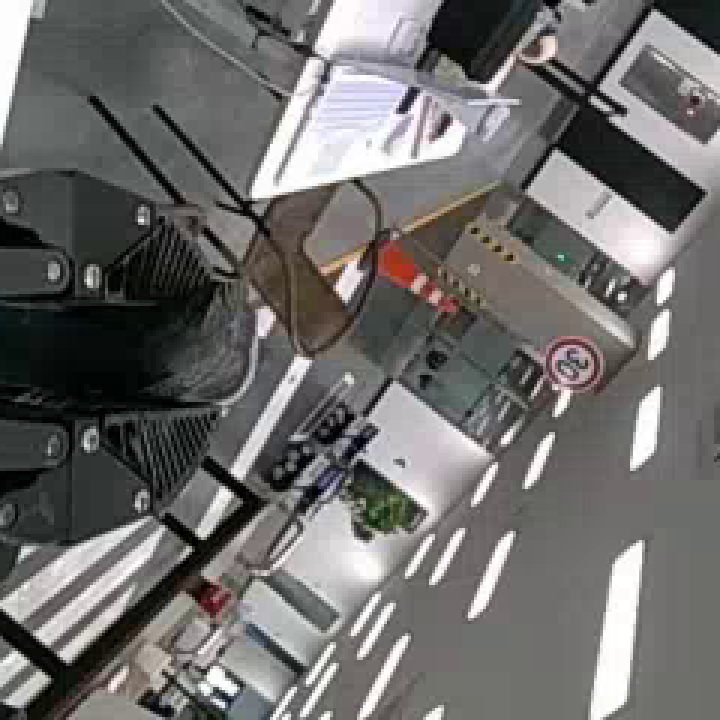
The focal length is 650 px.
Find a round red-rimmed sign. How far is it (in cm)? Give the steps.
Position in the image: (574, 355)
Edge pixels: (547, 364), (604, 364)
Size in pixels = 604 - 547 = 57 px
True size ~ 43.1 cm
Depth = focal length * true size / size in pixels = 650 * 43.1 / 57 = 491.5 cm
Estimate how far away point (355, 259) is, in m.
5.245
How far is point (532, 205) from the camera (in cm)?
1014.3
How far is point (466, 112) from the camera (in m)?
1.426
